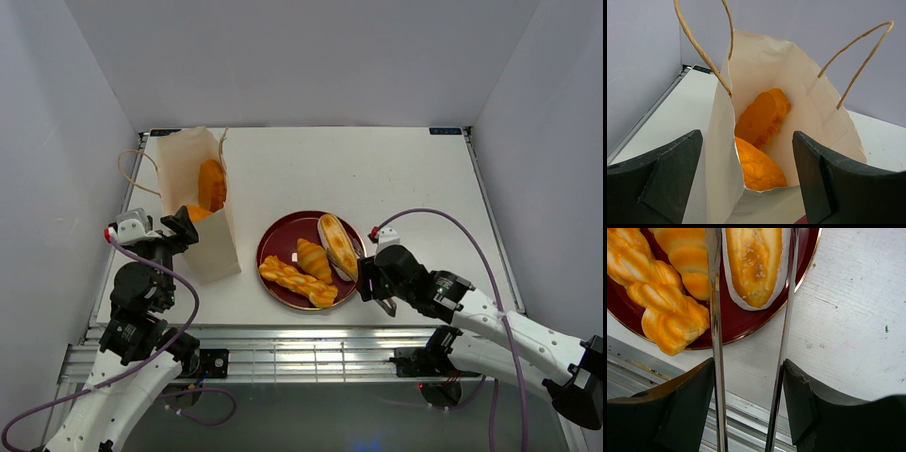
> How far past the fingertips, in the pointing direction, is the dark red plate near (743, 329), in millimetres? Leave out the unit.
73
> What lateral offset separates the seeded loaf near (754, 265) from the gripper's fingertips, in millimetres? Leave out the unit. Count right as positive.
3
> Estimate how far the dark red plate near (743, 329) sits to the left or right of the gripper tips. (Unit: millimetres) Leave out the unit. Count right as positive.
-11
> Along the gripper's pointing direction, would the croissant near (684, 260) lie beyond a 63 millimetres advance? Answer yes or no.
Yes
